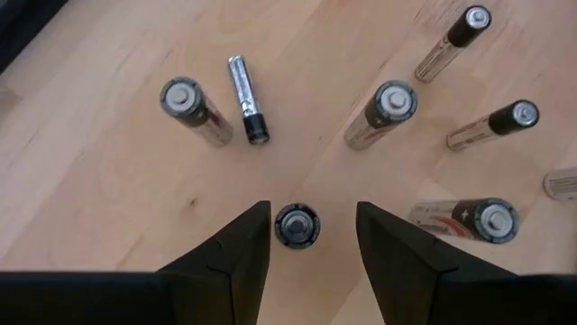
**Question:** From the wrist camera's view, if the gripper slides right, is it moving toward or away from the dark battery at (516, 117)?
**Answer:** Toward.

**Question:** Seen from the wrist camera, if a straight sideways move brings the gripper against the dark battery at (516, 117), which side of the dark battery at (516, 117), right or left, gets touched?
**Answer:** Left.

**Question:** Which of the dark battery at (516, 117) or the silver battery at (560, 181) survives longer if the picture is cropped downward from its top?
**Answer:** The silver battery.

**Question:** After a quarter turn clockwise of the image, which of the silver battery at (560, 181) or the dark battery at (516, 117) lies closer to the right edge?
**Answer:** The dark battery.

